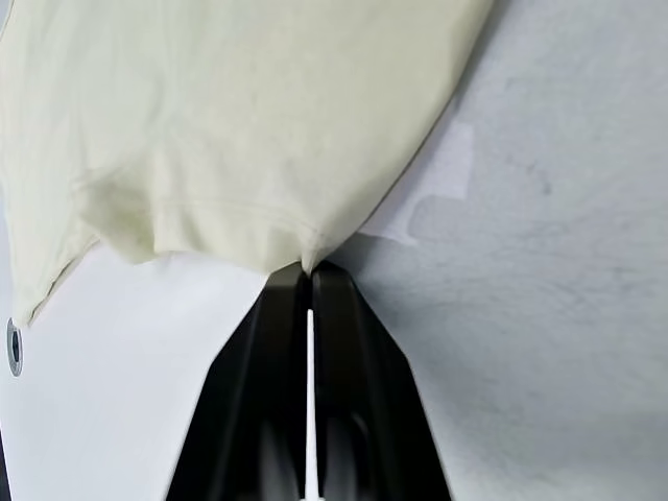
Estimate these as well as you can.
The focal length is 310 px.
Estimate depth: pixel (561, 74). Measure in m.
0.062
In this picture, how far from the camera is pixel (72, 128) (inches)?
8.2
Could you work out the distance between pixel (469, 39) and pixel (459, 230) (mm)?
41
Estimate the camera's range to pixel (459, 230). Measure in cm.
7.5
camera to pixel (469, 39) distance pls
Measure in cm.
6.8
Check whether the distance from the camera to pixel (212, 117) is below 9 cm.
no
